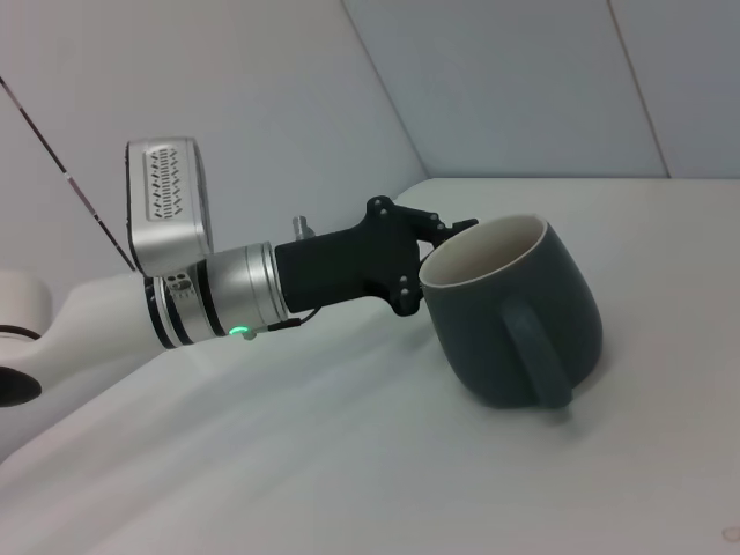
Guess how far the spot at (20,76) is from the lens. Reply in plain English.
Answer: Depth: 73.6cm.
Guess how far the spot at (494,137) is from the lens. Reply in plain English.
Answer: Depth: 77.7cm.
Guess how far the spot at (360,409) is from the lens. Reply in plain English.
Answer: Depth: 50.2cm.
